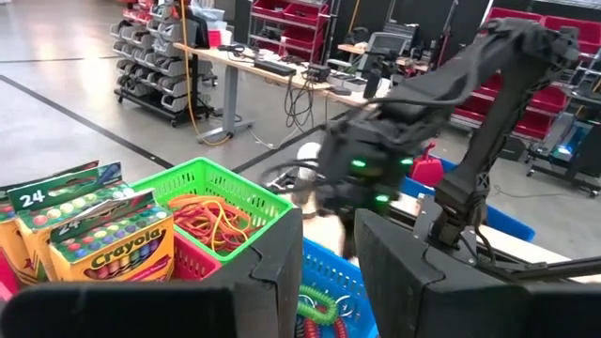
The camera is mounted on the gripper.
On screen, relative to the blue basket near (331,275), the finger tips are higher.
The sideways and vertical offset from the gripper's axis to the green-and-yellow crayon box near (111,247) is 139 mm left and 61 mm down.
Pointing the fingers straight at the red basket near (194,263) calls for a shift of 106 mm left and 112 mm down.
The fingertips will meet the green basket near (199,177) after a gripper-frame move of 147 mm left, 89 mm down and 276 mm forward.
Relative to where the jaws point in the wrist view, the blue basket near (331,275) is 136 mm down.
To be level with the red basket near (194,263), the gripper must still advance 126 mm.
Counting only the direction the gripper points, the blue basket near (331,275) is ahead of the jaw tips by 141 mm.
